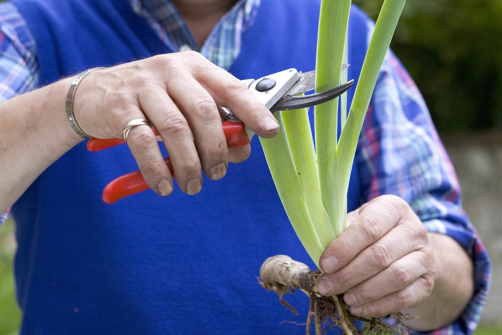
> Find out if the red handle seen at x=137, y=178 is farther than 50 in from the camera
No.
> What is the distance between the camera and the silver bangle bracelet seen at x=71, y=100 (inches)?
It's 21.7 in away.
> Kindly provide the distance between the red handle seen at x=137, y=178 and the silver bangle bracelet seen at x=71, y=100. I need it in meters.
I'd say 0.088 m.
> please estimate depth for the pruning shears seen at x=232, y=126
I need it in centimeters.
I'd estimate 52.9 cm.
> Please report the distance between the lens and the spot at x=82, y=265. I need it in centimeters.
75.5 cm or so.
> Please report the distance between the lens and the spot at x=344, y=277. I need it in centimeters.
That's 59.7 cm.
